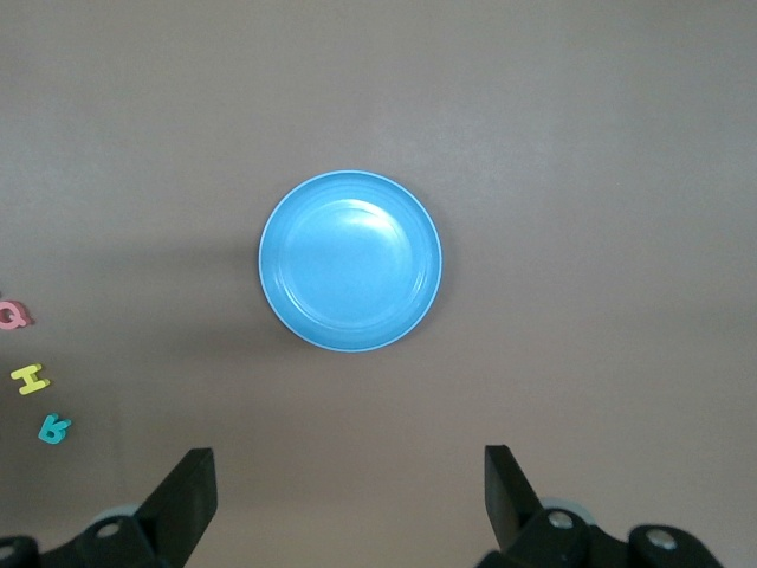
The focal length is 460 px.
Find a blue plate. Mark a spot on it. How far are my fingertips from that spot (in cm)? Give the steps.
Where the fingertips would meet: pixel (350, 452), depth ≈ 16.4 cm
Blue plate: pixel (350, 249), depth ≈ 51.0 cm
Forward = object depth - fingertip depth = 51.0 - 16.4 = 34.6 cm
Right of the fingertips ≈ -2.3 cm
Down from the fingertips ≈ -10.1 cm
Distance = √(forward² + right² + down²) = √(34.6² + (-2.3)² + (-10.1)²) = 36.1 cm
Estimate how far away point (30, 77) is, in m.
0.478
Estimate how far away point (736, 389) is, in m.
0.551
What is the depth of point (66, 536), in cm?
57.4
